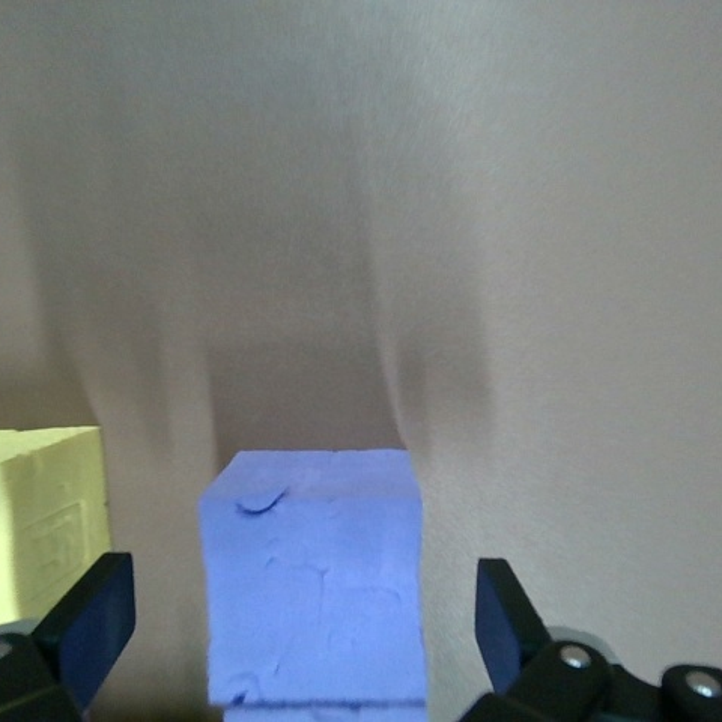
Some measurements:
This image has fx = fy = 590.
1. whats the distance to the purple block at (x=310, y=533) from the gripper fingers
about 30 mm
